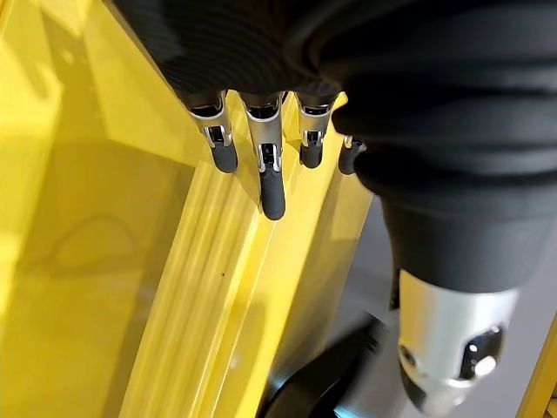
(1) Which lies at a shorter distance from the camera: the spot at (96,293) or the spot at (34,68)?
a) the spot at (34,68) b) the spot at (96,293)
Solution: a
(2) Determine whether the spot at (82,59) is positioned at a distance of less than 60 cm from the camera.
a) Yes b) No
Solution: a
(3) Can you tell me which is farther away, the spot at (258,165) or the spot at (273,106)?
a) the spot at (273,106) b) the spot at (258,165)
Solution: b
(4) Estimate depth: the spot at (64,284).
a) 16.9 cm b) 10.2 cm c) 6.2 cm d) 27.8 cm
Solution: d
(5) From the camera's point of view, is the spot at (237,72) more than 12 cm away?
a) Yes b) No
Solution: b
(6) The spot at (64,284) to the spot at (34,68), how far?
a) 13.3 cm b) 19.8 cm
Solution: b
